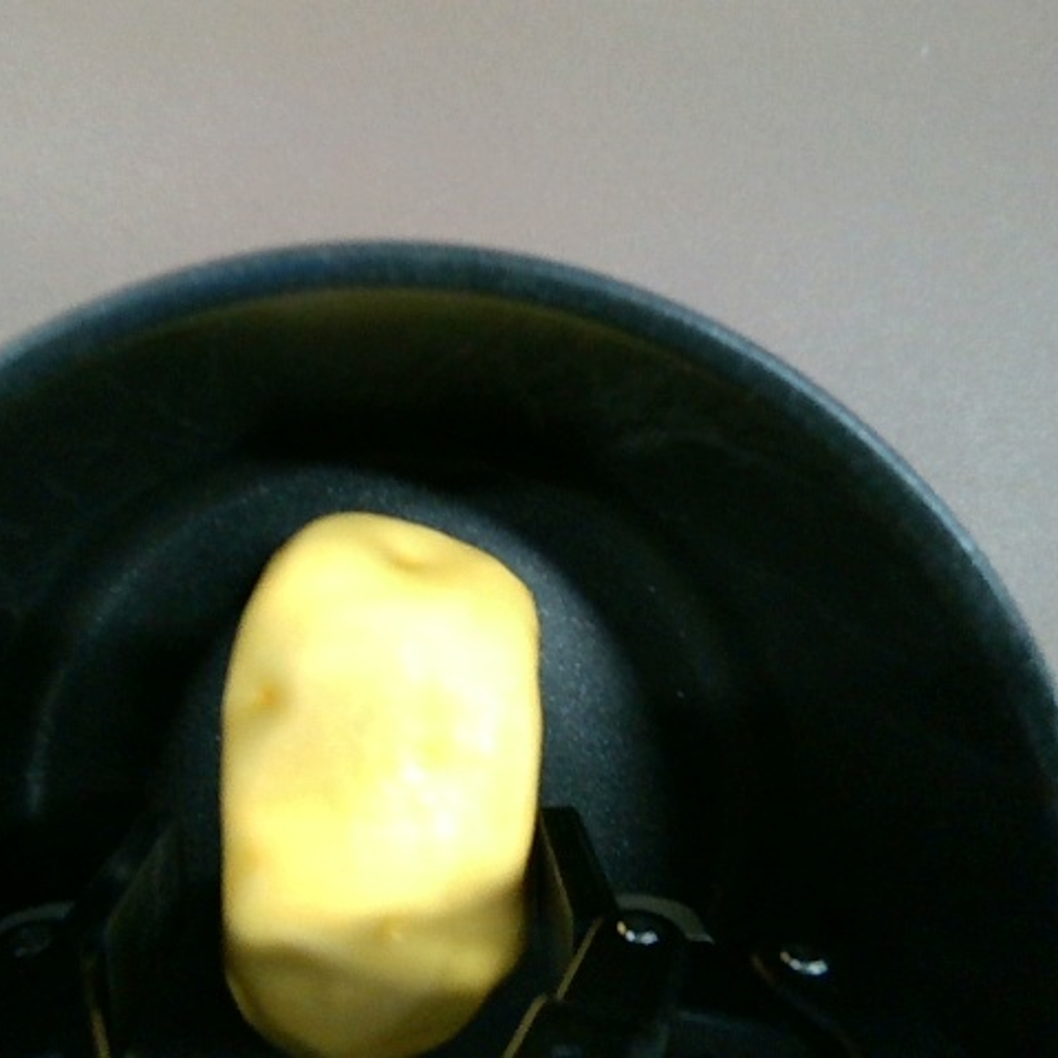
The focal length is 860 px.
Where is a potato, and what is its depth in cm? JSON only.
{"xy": [382, 710], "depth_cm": 13.1}
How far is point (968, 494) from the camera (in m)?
0.189
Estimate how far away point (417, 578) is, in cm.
13.9
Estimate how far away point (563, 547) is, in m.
0.180
